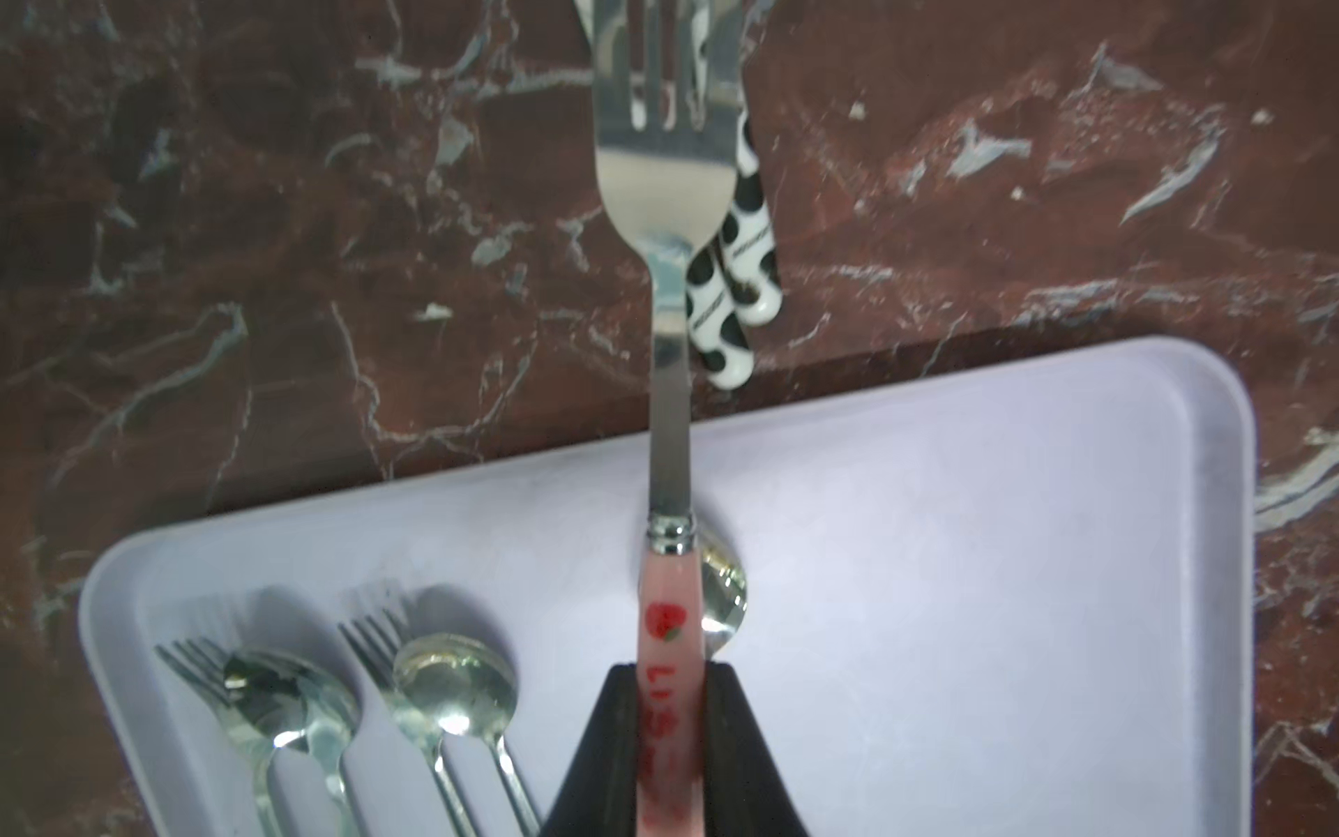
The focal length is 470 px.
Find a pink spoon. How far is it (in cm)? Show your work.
Position in the image: (724, 593)
Endpoints: (719, 537), (728, 641)
Apparent span = √((728 - 719)² + (641 - 537)²) = 104 px
Physical span ≈ 3.5 cm
Distance = focal length · physical span / apparent span = 470 · 3.5 / 104 = 15.8 cm
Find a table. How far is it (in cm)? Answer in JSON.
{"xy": [253, 217], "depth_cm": 14.8}
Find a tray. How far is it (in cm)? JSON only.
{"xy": [1014, 508], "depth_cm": 15.9}
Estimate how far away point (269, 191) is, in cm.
14.7
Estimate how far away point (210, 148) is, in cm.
14.5
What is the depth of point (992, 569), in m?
0.162
